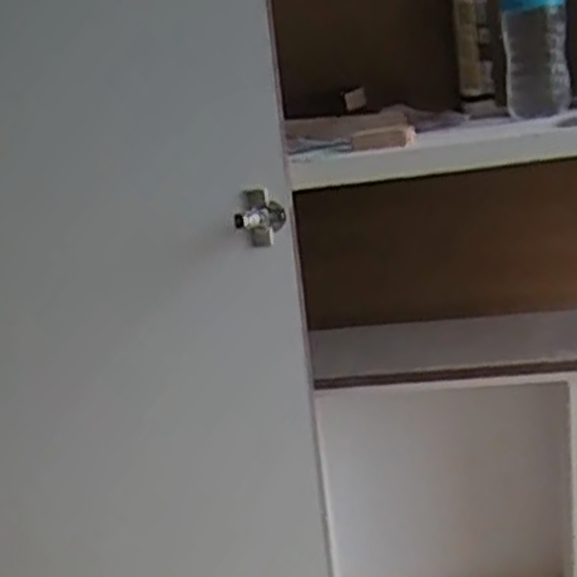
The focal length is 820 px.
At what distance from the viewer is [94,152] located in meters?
0.94

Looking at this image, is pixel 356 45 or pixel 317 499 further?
pixel 356 45

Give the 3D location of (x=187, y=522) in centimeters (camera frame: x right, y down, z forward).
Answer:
(-12.3, 28.6, 100.5)

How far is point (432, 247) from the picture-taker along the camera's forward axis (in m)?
1.31

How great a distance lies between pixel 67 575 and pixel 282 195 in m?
0.53

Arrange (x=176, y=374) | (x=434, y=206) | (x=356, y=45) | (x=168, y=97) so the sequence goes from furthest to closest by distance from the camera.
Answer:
(x=356, y=45) > (x=434, y=206) > (x=176, y=374) > (x=168, y=97)

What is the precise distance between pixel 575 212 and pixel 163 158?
54.5 centimetres

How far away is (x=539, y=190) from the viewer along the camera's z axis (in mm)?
1024

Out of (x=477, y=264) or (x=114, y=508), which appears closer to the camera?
(x=114, y=508)

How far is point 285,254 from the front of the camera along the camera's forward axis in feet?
2.98

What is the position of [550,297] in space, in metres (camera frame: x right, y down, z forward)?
(0.444, 0.016, 1.370)

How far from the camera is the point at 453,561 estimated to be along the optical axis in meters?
1.33

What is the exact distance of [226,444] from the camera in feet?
3.24

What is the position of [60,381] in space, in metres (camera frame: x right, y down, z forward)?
(-0.274, 0.114, 1.016)

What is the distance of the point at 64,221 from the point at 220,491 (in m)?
0.37

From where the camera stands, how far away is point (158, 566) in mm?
1007

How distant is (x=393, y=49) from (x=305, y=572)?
78.7cm

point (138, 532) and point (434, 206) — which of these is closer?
point (138, 532)

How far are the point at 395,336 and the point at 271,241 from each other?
393 mm

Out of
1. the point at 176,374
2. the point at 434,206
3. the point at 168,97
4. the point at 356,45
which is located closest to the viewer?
the point at 168,97

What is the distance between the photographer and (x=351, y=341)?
1252mm

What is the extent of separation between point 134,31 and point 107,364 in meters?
0.38

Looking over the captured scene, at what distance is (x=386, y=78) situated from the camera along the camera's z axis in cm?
133.4
